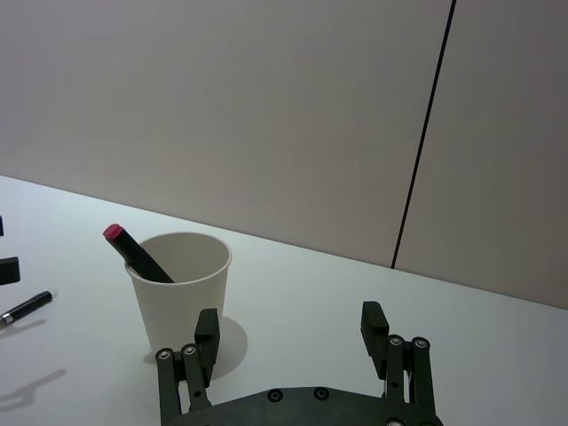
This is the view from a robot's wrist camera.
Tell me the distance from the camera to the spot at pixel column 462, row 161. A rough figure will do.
I'd estimate 17 inches.
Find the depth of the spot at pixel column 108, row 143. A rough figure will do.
Somewhere near 23 inches.
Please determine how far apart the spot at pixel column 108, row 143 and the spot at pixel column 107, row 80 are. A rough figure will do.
Straight line: 4 inches.
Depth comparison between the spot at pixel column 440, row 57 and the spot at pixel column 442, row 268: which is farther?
Farther: the spot at pixel column 442, row 268
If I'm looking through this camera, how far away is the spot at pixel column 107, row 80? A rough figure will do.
It's about 21 inches away.
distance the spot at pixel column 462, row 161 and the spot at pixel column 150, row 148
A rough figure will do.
Around 18 inches, point to point.
